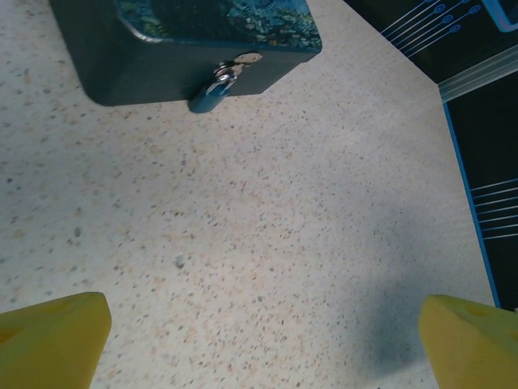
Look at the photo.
Q1. to point at the tin near (122, 57) how must the gripper move in left right and up down
Give it in meters.
A1. 0.074 m to the left and 0.062 m up to line up with the tin near (122, 57).

